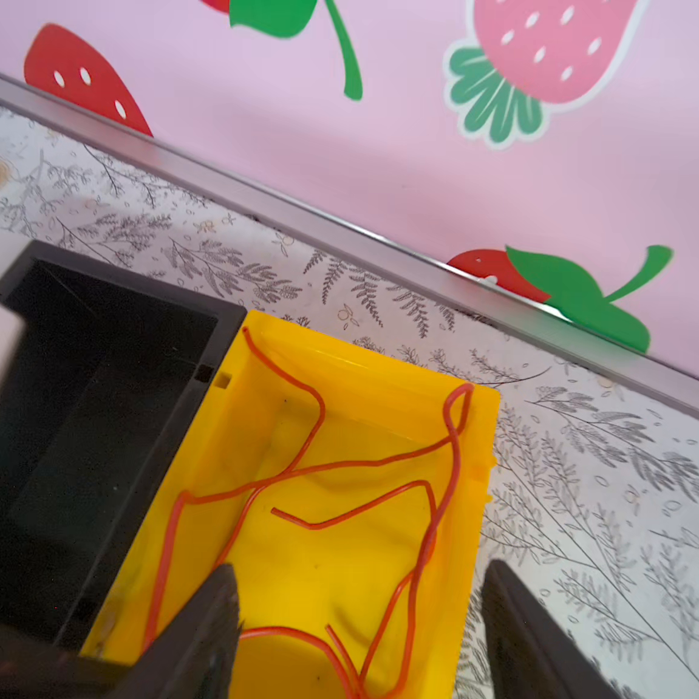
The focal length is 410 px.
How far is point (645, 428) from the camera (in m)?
0.249
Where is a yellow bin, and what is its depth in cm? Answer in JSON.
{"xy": [313, 578], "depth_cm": 21.4}
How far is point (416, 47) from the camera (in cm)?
20.6
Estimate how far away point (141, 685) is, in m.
0.062
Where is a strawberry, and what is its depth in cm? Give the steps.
Location: (548, 49)
Edges: (447, 73), (612, 73)
Apparent span = 612 - 447 = 165 px
Physical span: about 7.4 cm
Distance = focal length * physical span / apparent span = 410 * 7.4 / 165 = 18.4 cm
